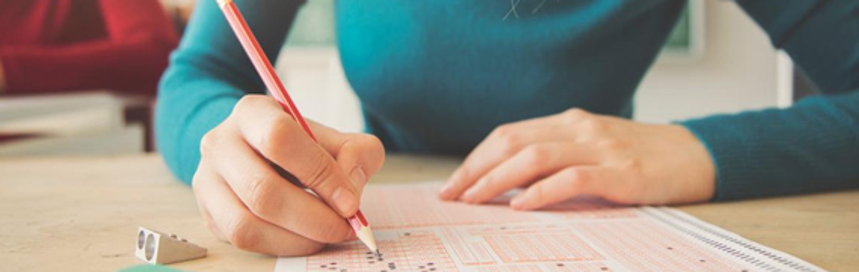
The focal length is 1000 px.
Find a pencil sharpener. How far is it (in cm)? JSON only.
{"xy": [165, 248], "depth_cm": 43.3}
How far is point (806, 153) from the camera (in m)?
0.60
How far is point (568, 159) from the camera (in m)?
0.57
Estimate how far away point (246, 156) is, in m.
0.44
